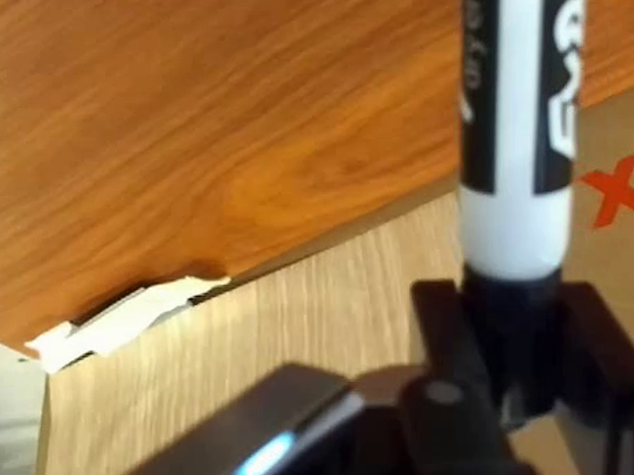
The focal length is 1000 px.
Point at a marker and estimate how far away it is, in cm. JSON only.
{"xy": [529, 65], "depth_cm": 14.0}
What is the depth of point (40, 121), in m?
0.342
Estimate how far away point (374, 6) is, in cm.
31.1
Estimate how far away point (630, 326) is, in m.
0.313
